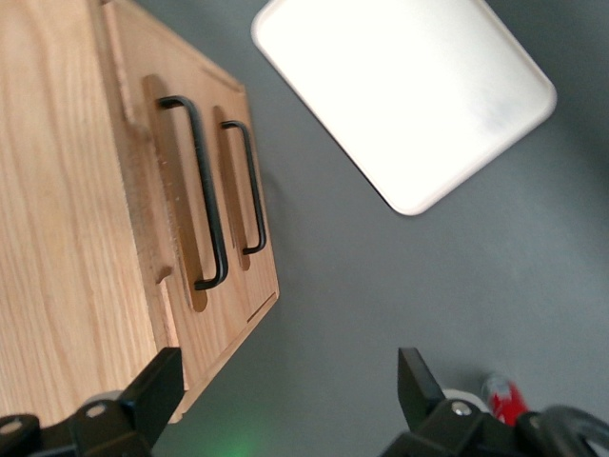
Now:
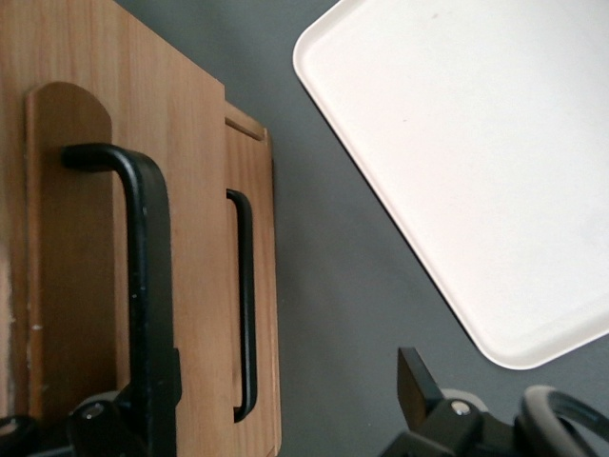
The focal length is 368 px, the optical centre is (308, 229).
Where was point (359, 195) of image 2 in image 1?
[309, 124]
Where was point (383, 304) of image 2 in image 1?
[332, 193]
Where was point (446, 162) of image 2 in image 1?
[362, 96]
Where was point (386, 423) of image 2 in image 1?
[343, 267]
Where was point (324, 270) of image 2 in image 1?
[292, 177]
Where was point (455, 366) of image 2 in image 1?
[380, 224]
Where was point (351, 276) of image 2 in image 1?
[311, 178]
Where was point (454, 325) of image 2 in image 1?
[377, 199]
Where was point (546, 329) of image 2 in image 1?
[429, 192]
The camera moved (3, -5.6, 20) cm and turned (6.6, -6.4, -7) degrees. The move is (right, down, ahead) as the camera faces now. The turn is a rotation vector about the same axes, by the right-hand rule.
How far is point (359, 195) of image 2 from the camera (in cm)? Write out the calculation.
In image 1: (309, 124)
Lens distortion: small
With the camera's turn undone = (309, 124) rotated by (-6.6, 6.4, 7) degrees = (360, 171)
Disparity in y = 171 - 195 = -24 px
Pixels from centre = 171 - 229 = -58 px
Depth = (focal length × move down - pixels from centre × move ahead) / disparity = (368 × (-5.6) - (-58) × 20) / (-24) = (-2060.8 - (-1160)) / (-24) = -900.8 / (-24) = 37.5 cm
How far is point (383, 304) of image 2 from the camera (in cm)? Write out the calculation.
In image 1: (332, 193)
Lens distortion: small
With the camera's turn undone = (332, 193) rotated by (-6.6, 6.4, 7) degrees = (375, 241)
Disparity in y = 241 - 304 = -63 px
Pixels from centre = 241 - 229 = 12 px
Depth = (focal length × move down - pixels from centre × move ahead) / disparity = (368 × (-5.6) - 12 × 20) / (-63) = (-2060.8 - 240) / (-63) = -2300.8 / (-63) = 36.5 cm
